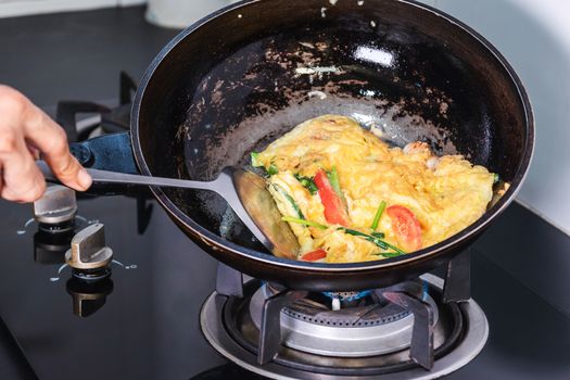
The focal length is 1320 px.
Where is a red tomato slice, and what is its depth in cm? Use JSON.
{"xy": [330, 201], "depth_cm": 107.2}
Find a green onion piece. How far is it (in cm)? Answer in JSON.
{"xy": [372, 240], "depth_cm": 103.6}
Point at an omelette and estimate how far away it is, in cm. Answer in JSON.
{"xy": [367, 191], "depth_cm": 107.7}
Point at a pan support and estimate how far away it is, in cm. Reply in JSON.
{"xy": [392, 294], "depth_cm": 100.6}
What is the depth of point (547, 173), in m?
1.14
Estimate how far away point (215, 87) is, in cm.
112.6
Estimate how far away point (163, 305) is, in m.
1.07
